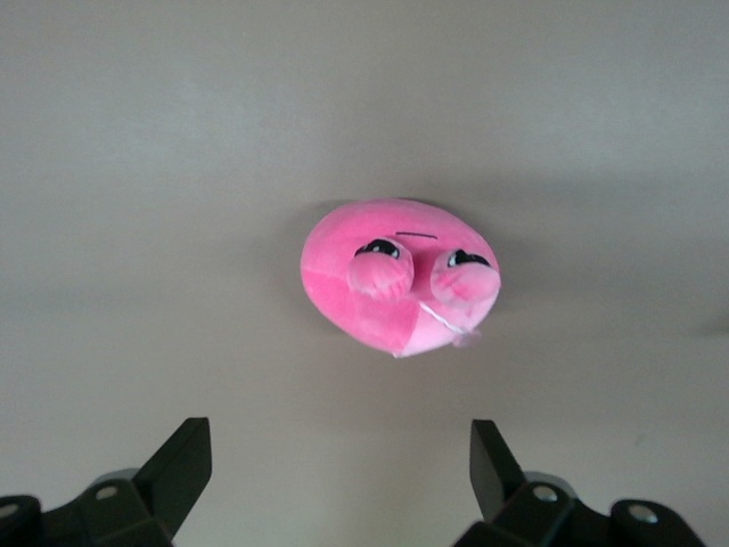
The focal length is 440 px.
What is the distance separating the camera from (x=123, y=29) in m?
0.427

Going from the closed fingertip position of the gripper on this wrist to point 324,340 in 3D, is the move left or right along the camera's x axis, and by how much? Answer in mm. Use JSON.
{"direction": "left", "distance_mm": 41}

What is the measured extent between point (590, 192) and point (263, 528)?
0.588 meters

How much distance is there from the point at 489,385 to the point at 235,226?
0.354m

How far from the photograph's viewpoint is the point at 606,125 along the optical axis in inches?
18.18

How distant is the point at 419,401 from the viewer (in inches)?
21.44

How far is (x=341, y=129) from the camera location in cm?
45.6

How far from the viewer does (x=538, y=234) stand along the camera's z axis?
49.1 centimetres

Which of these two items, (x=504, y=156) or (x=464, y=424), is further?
(x=464, y=424)

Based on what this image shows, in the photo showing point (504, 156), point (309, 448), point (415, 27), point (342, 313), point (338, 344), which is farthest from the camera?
point (309, 448)

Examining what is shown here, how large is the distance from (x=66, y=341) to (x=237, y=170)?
29.0 cm

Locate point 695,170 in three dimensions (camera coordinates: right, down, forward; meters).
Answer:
(0.357, -0.118, 0.477)

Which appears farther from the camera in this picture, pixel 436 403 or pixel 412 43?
pixel 436 403

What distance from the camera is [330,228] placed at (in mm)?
398

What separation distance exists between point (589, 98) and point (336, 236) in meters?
0.306

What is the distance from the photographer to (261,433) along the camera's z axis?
0.552 metres

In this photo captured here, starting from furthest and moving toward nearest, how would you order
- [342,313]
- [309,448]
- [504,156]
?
1. [309,448]
2. [504,156]
3. [342,313]

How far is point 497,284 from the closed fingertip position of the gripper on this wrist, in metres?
0.200

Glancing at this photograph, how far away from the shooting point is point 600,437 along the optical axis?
564 mm

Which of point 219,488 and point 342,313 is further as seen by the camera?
point 219,488

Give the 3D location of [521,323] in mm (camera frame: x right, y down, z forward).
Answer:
(180, 53, 519)

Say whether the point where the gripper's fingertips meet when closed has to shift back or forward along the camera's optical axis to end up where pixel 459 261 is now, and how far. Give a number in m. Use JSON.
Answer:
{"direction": "forward", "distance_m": 0.161}

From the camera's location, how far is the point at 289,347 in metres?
0.521

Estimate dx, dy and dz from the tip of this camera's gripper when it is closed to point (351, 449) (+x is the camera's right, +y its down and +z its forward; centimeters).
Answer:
(-1.1, 15.6, 39.6)

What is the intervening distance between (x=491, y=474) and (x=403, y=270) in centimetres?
19.5

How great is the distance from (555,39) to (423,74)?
13.6cm

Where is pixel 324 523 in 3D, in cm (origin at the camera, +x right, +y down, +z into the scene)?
(-5.9, 33.0, 59.1)
